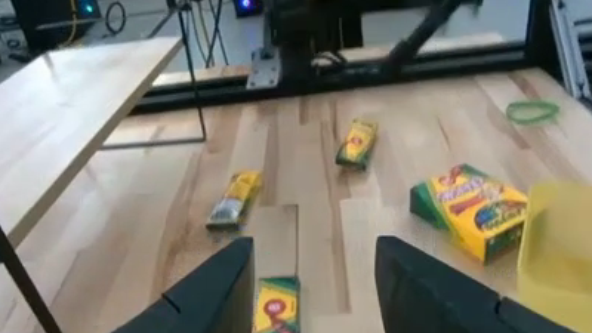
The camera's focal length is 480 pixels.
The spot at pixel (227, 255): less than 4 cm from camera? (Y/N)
N.
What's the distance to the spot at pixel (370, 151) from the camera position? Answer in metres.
It's 0.593 m away.
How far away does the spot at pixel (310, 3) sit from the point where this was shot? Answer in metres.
Around 0.361 m.
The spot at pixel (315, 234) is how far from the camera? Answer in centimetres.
Roughly 47.4 cm.
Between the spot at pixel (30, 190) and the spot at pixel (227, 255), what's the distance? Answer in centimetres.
~28.6 cm
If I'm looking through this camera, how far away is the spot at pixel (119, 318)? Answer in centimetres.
Close to 40.9 cm.
